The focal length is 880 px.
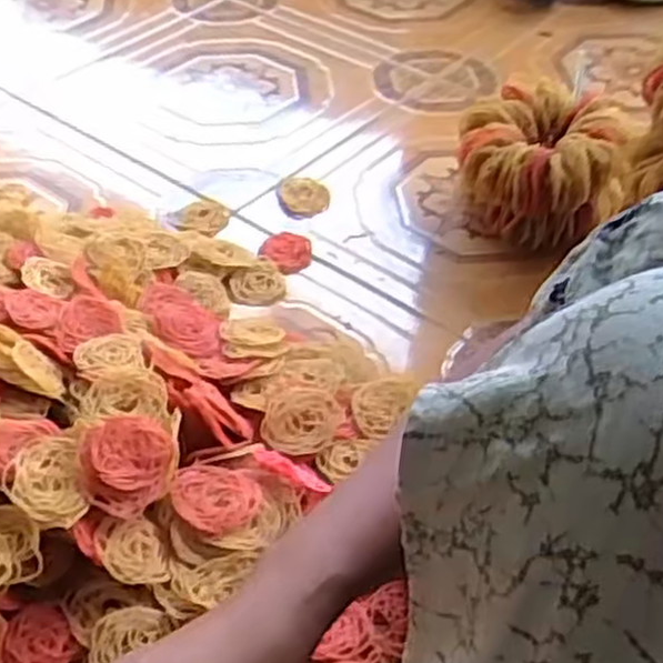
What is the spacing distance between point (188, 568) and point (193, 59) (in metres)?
0.826

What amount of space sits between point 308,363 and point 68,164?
18.36 inches

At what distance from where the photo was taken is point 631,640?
221 mm

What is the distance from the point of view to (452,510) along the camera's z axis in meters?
0.244

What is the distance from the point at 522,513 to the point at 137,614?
43.5 cm

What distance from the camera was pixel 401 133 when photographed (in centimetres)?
112.1

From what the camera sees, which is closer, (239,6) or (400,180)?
(400,180)

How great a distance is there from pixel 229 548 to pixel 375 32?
0.916 meters

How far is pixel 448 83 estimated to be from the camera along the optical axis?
1.192m

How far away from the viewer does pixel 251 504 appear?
0.644 metres

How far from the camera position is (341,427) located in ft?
2.437

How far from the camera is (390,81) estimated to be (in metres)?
1.196

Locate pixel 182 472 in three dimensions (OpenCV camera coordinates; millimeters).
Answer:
(-112, 107, 657)

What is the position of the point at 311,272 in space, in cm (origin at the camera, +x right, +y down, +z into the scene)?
(-2.1, -6.1, 91.4)

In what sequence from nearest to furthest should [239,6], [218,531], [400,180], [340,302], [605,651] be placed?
[605,651]
[218,531]
[340,302]
[400,180]
[239,6]

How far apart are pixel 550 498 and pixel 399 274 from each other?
2.340 feet

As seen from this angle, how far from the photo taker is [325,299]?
34.83 inches

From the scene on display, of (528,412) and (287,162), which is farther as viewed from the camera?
(287,162)

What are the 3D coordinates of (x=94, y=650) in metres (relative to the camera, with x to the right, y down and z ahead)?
(-0.159, 0.214, 0.580)

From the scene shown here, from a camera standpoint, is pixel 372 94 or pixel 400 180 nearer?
pixel 400 180

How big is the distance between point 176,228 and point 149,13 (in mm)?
543

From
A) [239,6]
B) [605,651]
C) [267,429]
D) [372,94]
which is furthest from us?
[239,6]

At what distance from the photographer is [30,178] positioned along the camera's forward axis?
103.9 centimetres
